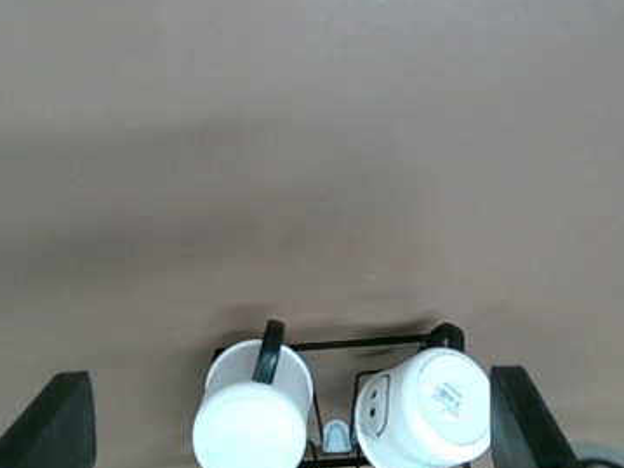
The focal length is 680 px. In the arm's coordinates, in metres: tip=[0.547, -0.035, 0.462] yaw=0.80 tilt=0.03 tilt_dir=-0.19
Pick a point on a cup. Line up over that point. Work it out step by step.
Cup: at (251, 420)
Where the gripper would land: (312, 129)
Offset right in the image ~ -0.050 m
Offset up in the image ~ -0.200 m
Image right, in the arm's axes = (cos(yaw), sin(yaw)) = (cos(0.80), sin(0.80)) = (0.697, 0.717)
Image up, in the arm's axes = (-sin(yaw), cos(yaw)) = (-0.717, 0.697)
Move = offset right * image right + offset up * image up = -0.050 * (0.697, 0.717) + (-0.200) * (-0.717, 0.697) = (0.109, -0.175) m
Goal = tip + move = (0.547, -0.035) + (0.109, -0.175) = (0.656, -0.210) m
Length of the move = sqrt(0.109**2 + (-0.175)**2) = 0.206 m
Lined up before moving (within 0.02 m)? 0.206 >= 0.02, so no
